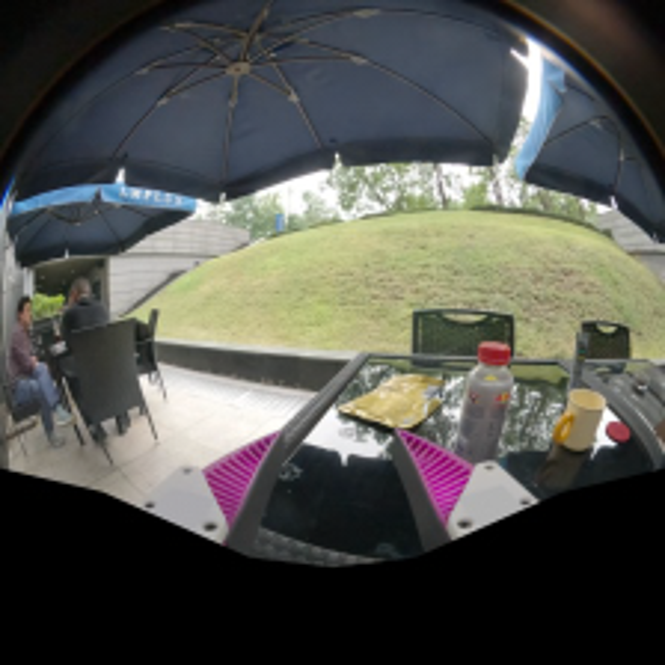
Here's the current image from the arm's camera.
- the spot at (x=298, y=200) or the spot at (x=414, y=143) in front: the spot at (x=414, y=143)
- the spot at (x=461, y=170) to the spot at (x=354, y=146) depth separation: 2.2 metres
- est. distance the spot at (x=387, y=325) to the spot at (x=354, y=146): 2.1 metres
